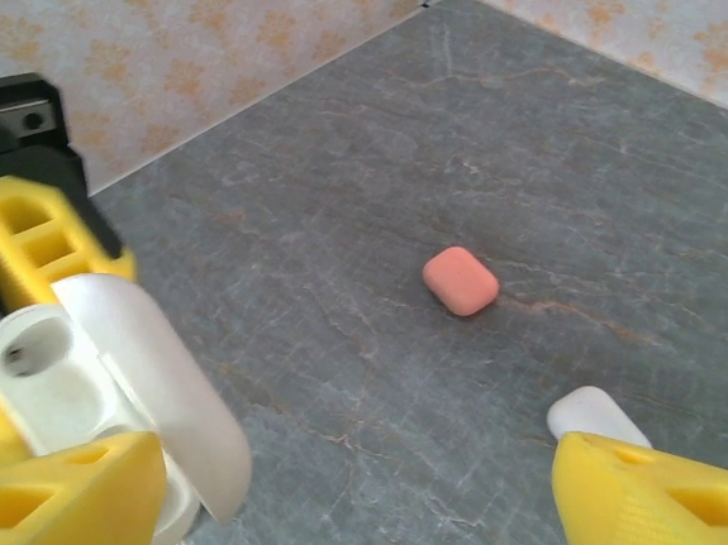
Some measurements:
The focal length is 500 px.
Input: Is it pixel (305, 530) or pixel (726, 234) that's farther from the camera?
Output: pixel (726, 234)
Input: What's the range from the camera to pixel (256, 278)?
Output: 46.6 centimetres
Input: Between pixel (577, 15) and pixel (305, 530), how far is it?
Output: 61.1 centimetres
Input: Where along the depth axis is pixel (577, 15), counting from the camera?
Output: 57.9 centimetres
